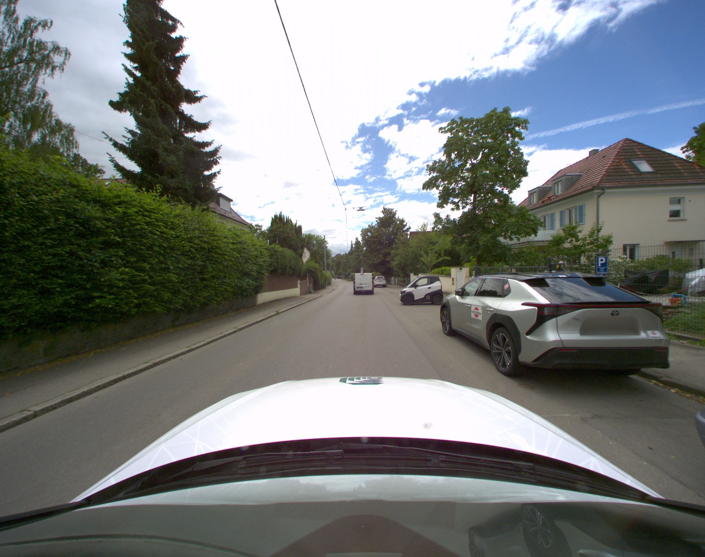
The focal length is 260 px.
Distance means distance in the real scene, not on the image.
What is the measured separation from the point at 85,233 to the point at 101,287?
107 cm

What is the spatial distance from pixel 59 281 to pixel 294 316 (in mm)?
7175

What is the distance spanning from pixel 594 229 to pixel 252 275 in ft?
60.1

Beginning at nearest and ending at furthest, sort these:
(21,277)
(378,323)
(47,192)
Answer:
1. (21,277)
2. (47,192)
3. (378,323)

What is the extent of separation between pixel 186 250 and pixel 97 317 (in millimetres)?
2623

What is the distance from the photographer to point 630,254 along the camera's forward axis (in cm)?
1738

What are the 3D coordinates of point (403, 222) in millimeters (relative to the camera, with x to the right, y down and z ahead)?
(8670, -10152, 49731)

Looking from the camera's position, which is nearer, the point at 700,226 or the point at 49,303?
the point at 49,303

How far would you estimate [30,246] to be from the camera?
13.7 ft

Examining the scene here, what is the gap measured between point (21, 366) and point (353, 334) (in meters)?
6.15

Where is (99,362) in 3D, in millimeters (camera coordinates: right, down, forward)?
(-4836, 1586, 4945)

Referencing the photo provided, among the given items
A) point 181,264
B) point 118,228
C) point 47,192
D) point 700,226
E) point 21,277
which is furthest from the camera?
point 700,226

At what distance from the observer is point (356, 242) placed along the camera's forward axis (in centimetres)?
7397

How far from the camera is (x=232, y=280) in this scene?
10328mm

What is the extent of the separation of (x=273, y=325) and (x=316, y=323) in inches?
62.1

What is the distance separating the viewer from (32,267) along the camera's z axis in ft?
13.9

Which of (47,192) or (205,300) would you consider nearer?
(47,192)

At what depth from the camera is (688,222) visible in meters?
17.1

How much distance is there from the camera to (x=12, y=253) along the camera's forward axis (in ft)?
13.0

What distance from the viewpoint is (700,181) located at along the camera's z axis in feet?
54.2

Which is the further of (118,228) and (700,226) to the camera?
(700,226)

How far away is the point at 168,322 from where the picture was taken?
25.6ft

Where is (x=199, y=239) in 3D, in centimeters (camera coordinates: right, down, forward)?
(-487, -114, 813)
